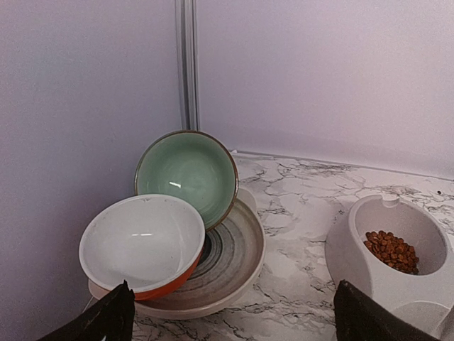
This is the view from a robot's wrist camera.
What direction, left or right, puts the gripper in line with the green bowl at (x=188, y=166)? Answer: Left
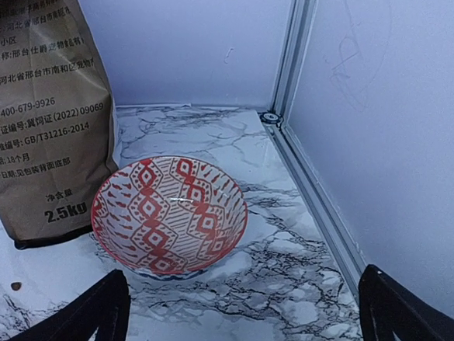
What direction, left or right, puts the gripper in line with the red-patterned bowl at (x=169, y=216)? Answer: Left
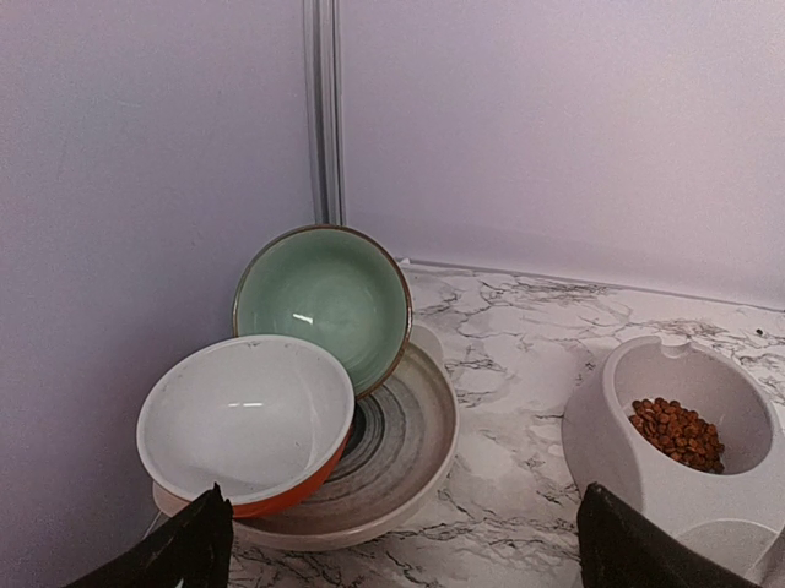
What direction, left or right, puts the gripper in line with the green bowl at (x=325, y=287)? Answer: Left
